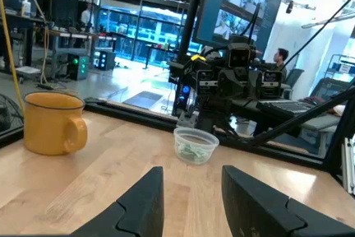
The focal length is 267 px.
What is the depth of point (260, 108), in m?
1.06
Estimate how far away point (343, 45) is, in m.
4.63
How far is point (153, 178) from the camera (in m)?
0.09
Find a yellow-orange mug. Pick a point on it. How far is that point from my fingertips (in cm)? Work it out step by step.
Where the fingertips would meet: pixel (191, 174), depth ~ 11.0 cm
Yellow-orange mug: pixel (53, 123), depth ~ 46.8 cm
Ahead = object depth - fingertip depth = 46.8 - 11.0 = 35.8 cm
Right of the fingertips ~ -20.9 cm
Down from the fingertips ~ -2.8 cm
Distance = sqrt(ahead**2 + right**2 + down**2) = sqrt(35.8**2 + (-20.9)**2 + (-2.8)**2) = 41.5 cm
